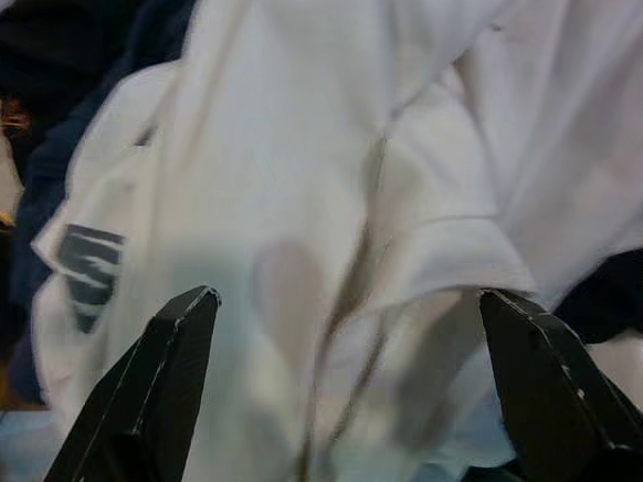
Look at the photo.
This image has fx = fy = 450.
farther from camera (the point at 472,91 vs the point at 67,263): the point at 67,263
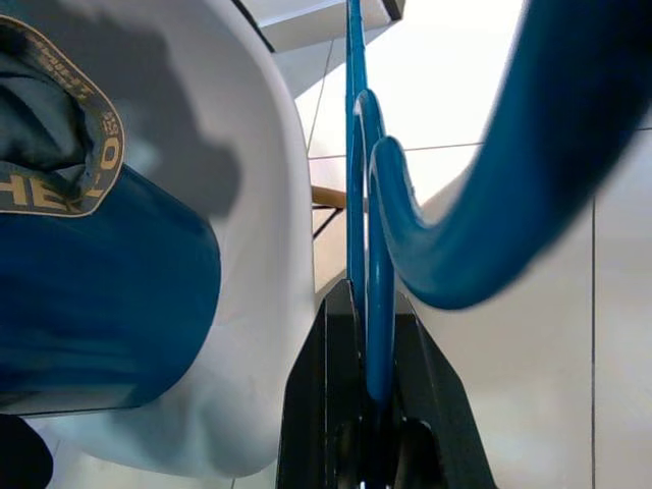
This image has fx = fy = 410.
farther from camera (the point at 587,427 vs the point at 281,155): the point at 587,427
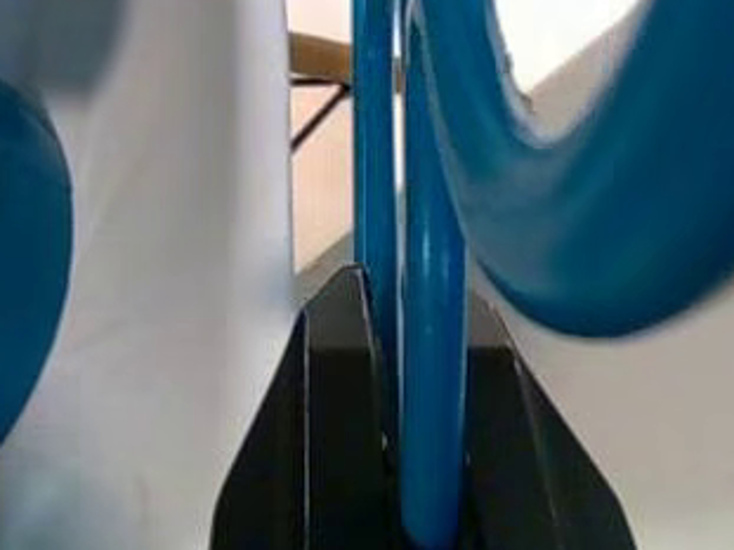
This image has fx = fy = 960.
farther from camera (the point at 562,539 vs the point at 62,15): the point at 62,15
